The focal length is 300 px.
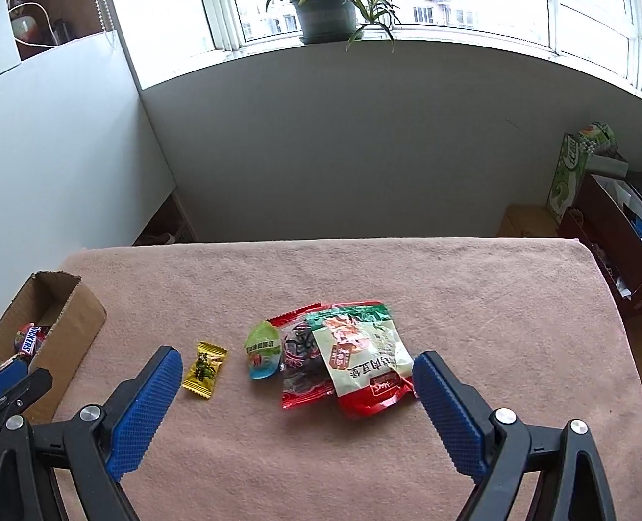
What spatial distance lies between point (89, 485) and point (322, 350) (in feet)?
0.618

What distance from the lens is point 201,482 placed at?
0.167 metres

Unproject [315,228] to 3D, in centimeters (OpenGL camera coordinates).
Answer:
(-1.6, 9.0, -86.0)

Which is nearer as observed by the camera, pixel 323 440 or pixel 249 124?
pixel 323 440

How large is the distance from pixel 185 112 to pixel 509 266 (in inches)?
29.58

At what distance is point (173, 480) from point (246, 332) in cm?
15.1

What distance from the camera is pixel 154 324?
0.283 metres

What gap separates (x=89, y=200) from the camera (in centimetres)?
48.5

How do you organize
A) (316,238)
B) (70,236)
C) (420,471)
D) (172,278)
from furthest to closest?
(316,238) > (70,236) > (172,278) > (420,471)

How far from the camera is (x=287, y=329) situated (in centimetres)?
23.5

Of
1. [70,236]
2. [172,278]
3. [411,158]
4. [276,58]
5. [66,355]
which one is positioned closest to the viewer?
[66,355]

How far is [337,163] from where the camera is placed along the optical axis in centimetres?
71.5

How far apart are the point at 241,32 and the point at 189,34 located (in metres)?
0.303

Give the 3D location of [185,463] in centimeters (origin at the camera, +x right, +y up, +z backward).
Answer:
(-10.2, -15.8, -17.8)

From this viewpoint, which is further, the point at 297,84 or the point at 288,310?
the point at 297,84

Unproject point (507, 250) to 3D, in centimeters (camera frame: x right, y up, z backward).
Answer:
(21.0, 1.2, -29.4)

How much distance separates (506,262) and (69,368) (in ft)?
1.614

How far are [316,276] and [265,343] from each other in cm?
9.7

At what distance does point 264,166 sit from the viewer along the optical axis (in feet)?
2.416

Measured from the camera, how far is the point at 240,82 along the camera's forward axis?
58.7 cm

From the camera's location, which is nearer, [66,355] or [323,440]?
[323,440]

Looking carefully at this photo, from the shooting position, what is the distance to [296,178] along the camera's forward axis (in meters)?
0.757

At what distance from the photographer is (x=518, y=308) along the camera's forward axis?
24.2 cm
